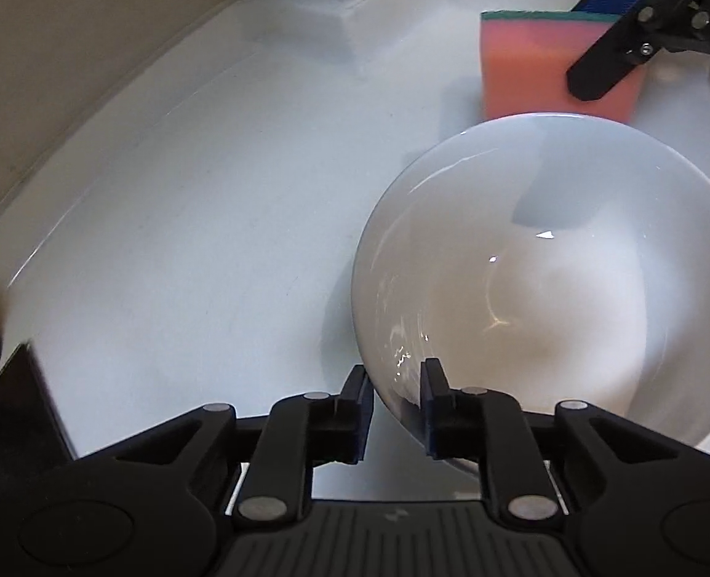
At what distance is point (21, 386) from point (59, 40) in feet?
0.892

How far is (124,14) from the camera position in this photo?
30.9 centimetres

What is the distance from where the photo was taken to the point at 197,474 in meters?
0.071

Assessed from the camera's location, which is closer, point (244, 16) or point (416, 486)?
point (416, 486)

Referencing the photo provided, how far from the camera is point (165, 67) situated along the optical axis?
14.11 inches

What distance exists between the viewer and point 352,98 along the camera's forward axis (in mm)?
327

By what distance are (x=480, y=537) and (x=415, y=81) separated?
32.7 cm

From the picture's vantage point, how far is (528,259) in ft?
0.637

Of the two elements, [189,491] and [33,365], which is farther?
[33,365]

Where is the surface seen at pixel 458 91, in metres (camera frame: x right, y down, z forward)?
(0.072, -0.140, 0.303)

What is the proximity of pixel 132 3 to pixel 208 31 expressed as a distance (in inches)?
3.23

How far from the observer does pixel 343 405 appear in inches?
4.18

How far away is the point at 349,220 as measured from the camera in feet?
0.895

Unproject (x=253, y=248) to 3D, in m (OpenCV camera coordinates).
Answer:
(-0.064, -0.025, 0.282)

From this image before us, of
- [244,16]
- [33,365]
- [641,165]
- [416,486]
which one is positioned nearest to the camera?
[641,165]

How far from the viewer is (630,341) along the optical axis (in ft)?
0.591

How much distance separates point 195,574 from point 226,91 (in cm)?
40.2

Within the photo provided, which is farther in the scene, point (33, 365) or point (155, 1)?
point (155, 1)

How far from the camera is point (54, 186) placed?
34.0 cm

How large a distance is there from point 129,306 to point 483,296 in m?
0.231

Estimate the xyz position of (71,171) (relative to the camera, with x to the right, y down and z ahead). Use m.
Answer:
(-0.257, -0.099, 0.347)

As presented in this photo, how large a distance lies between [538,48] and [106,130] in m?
0.358

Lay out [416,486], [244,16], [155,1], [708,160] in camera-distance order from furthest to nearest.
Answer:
[244,16], [155,1], [708,160], [416,486]
